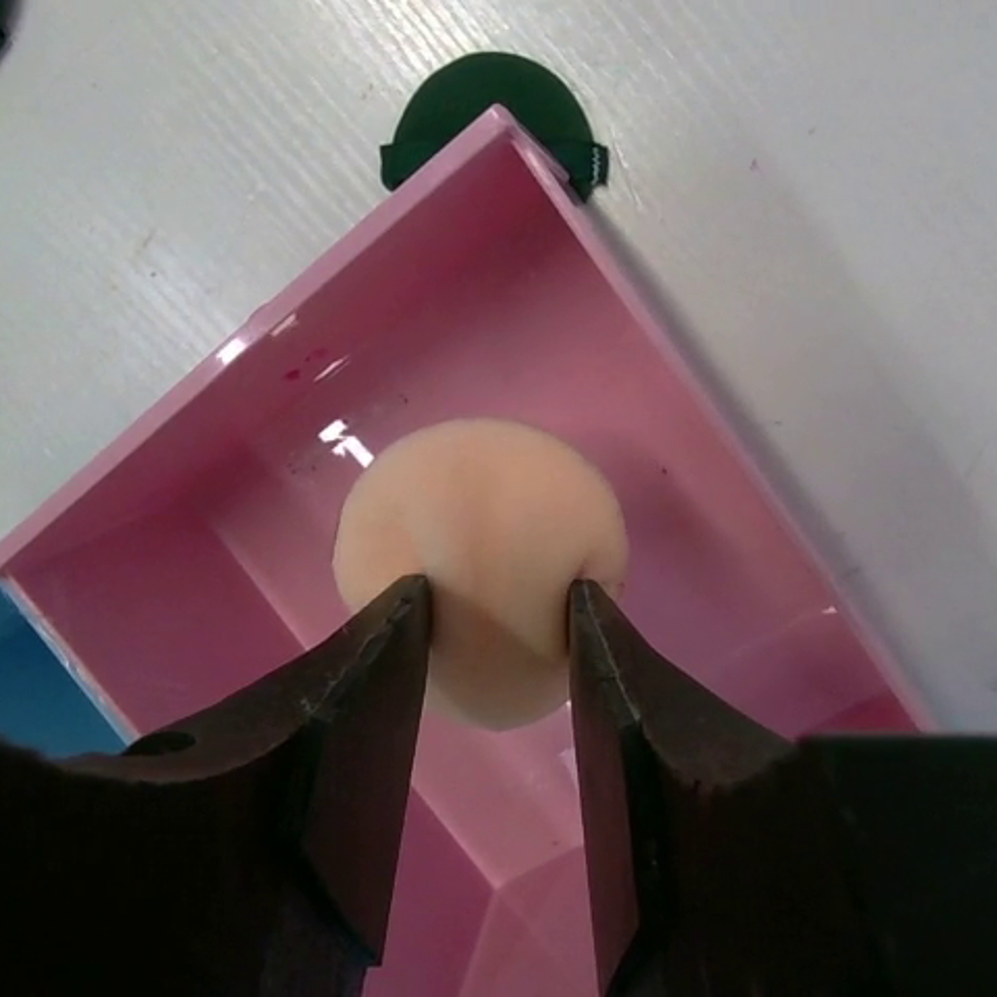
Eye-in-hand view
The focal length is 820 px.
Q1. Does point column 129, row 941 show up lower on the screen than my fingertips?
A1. yes

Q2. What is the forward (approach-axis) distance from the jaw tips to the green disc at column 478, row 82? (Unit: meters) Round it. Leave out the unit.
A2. 0.13

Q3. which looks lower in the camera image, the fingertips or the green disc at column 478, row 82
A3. the fingertips

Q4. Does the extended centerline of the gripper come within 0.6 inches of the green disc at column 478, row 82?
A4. no

